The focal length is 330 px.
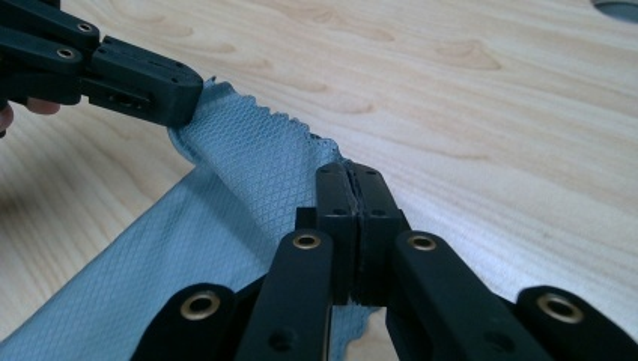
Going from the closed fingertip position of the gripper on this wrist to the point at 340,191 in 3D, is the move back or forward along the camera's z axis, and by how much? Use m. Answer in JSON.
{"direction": "back", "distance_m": 0.025}

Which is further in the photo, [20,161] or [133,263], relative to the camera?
[20,161]

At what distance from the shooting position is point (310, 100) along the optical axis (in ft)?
0.649

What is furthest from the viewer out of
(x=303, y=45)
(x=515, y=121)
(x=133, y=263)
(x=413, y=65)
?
(x=303, y=45)

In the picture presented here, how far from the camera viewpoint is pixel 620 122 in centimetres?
15.5

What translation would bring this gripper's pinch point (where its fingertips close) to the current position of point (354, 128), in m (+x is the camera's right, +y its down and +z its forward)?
(0.011, -0.035, 0.069)

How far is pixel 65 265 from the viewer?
0.548 ft

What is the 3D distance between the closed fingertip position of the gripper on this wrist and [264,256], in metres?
0.045

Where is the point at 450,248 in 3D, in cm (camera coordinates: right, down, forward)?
(2.8, 1.5, 6.9)

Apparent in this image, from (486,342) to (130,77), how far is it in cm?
14.4

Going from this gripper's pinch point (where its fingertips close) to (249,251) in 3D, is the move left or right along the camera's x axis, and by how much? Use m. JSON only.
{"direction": "left", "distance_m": 0.037}

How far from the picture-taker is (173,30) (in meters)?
0.264

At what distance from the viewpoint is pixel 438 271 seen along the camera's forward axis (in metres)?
0.062

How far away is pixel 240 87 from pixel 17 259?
15.6 cm

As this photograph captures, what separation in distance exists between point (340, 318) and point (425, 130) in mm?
106

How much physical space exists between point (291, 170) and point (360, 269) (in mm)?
43

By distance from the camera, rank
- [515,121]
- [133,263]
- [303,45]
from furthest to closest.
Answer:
[303,45] > [515,121] > [133,263]

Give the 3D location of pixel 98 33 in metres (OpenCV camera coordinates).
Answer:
(-0.091, -0.061, 0.134)

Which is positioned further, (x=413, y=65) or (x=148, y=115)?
(x=413, y=65)

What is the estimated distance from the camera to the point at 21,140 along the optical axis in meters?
0.225

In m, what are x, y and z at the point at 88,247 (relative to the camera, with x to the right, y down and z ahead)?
(-0.121, 0.035, 0.170)

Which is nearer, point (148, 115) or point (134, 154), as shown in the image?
point (148, 115)

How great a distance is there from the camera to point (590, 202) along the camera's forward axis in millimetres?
139

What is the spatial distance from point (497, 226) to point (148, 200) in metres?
0.175

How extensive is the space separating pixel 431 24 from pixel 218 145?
0.168m

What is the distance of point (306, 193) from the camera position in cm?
10.5

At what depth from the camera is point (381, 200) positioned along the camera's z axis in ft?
0.275
